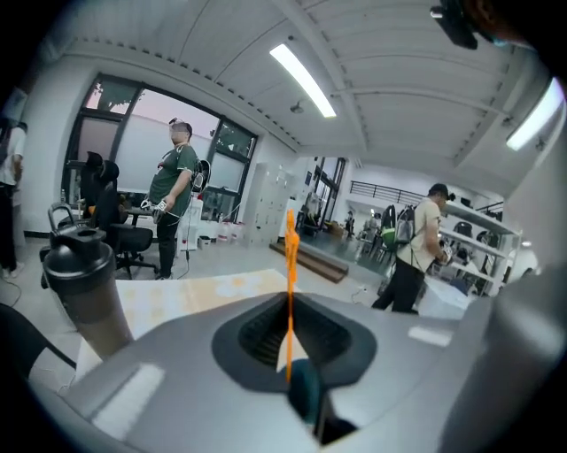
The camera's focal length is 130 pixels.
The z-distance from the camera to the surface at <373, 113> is 155 centimetres.
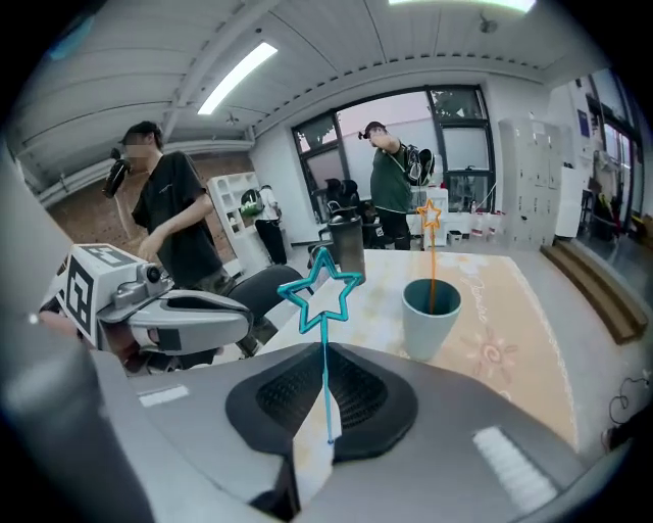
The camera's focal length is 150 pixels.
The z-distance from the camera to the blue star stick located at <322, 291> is 47 centimetres.
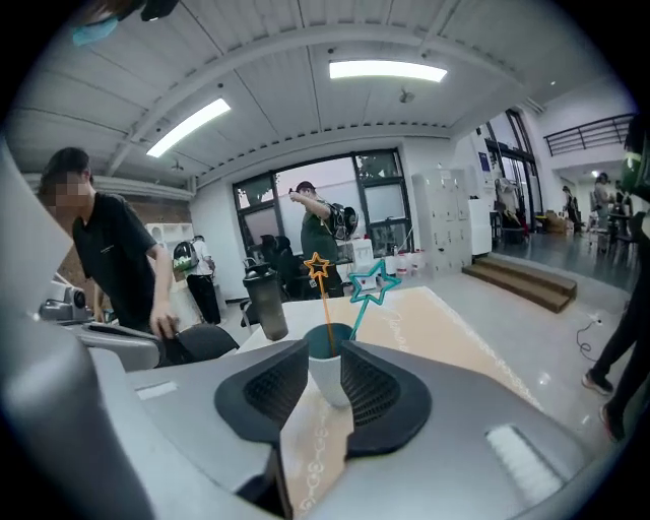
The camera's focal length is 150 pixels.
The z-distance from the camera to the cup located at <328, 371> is 16 centimetres.
